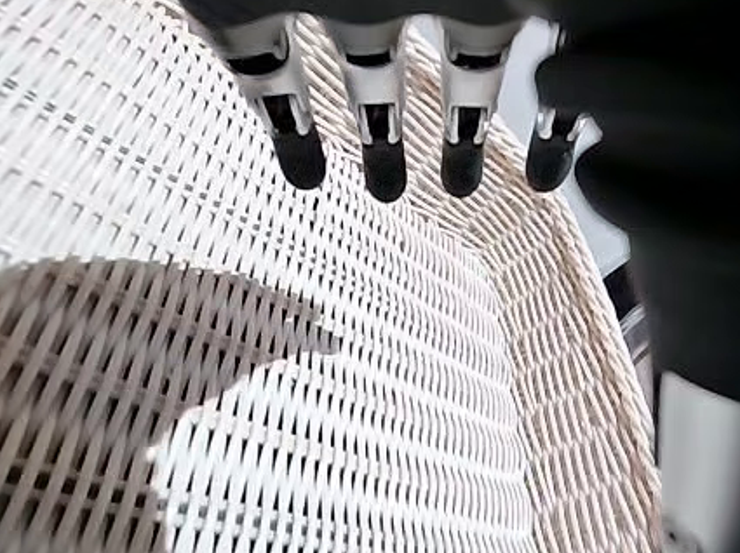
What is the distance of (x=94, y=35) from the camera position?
0.690 ft

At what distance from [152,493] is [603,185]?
0.131 m

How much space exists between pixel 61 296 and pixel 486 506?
18.0 centimetres

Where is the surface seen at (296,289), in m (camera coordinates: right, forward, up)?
(-0.028, 0.216, -0.006)

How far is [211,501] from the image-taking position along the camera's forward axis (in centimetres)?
14.7

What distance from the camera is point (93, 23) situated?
0.699 feet

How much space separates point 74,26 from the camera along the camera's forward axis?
20.6 centimetres

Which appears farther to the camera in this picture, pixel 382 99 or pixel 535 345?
pixel 535 345

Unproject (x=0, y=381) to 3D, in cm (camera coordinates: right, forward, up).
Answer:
(-8.7, 13.1, -2.5)

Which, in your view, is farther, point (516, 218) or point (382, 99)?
point (516, 218)

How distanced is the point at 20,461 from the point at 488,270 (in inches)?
10.69

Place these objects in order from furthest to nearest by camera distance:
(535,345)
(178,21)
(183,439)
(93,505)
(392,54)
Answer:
(535,345) → (178,21) → (183,439) → (93,505) → (392,54)

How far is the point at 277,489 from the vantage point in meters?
0.165

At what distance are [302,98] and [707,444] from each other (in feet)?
0.323

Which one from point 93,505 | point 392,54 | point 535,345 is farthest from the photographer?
point 535,345

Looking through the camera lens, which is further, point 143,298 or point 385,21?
point 143,298

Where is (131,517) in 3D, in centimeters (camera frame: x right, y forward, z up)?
(-5.9, 13.3, -6.0)

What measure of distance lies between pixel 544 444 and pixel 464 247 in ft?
0.420

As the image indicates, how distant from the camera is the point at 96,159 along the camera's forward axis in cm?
18.4

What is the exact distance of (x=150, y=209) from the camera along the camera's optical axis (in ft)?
0.617

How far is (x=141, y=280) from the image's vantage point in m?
0.171

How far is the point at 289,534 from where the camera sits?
6.21 inches

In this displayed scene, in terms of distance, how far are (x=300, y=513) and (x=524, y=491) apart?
0.439ft
